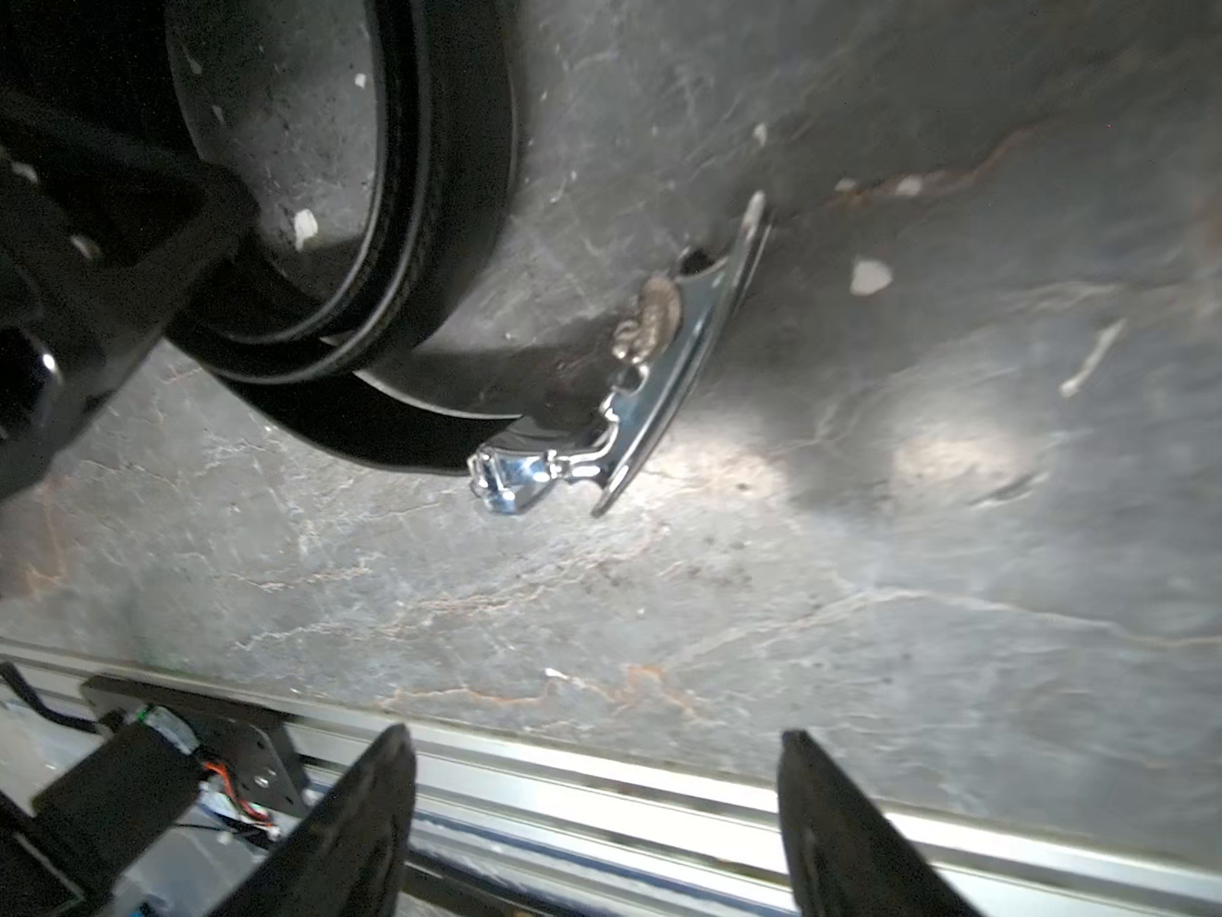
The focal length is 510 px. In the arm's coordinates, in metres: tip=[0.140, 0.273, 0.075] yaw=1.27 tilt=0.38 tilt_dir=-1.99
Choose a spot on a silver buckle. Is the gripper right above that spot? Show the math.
Silver buckle: pixel (634, 380)
Spot straight below the gripper: (696, 549)
Offset right in the image ≈ -0.016 m
Offset up in the image ≈ 0.049 m
Image right, in the arm's axes = (cos(yaw), sin(yaw)) = (cos(1.27), sin(1.27)) = (0.296, 0.955)
Image up, in the arm's axes = (-sin(yaw), cos(yaw)) = (-0.955, 0.296)
Move = offset right · image right + offset up · image up = -0.016 · (0.296, 0.955) + 0.049 · (-0.955, 0.296) = (-0.052, -0.001) m
Target = tip + move = (0.140, 0.273) + (-0.052, -0.001) = (0.088, 0.272) m
Length of the move = √((-0.052)² + (-0.001)²) = 0.052 m
Lined up (within 0.02 m)? 0.052 ≥ 0.02, so no
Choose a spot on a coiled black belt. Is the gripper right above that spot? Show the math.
Coiled black belt: pixel (443, 199)
Spot straight below the gripper: (696, 549)
Offset right in the image ≈ -0.057 m
Offset up in the image ≈ 0.087 m
Image right, in the arm's axes = (cos(yaw), sin(yaw)) = (cos(1.27), sin(1.27)) = (0.296, 0.955)
Image up, in the arm's axes = (-sin(yaw), cos(yaw)) = (-0.955, 0.296)
Move = offset right · image right + offset up · image up = -0.057 · (0.296, 0.955) + 0.087 · (-0.955, 0.296) = (-0.100, -0.029) m
Target = tip + move = (0.140, 0.273) + (-0.100, -0.029) = (0.040, 0.244) m
Length of the move = √((-0.100)² + (-0.029)²) = 0.104 m
Lined up (within 0.02 m)? 0.104 ≥ 0.02, so no
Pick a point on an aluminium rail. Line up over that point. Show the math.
Aluminium rail: pixel (1086, 858)
Spot straight below the gripper: (696, 549)
Offset right in the image ≈ 0.117 m
Offset up in the image ≈ -0.071 m
Image right, in the arm's axes = (cos(yaw), sin(yaw)) = (cos(1.27), sin(1.27)) = (0.296, 0.955)
Image up, in the arm's axes = (-sin(yaw), cos(yaw)) = (-0.955, 0.296)
Move = offset right · image right + offset up · image up = 0.117 · (0.296, 0.955) + (-0.071) · (-0.955, 0.296) = (0.102, 0.091) m
Target = tip + move = (0.140, 0.273) + (0.102, 0.091) = (0.242, 0.364) m
Length of the move = √(0.102² + 0.091²) = 0.137 m
Lined up already (within 0.02 m)? 0.137 ≥ 0.02, so no
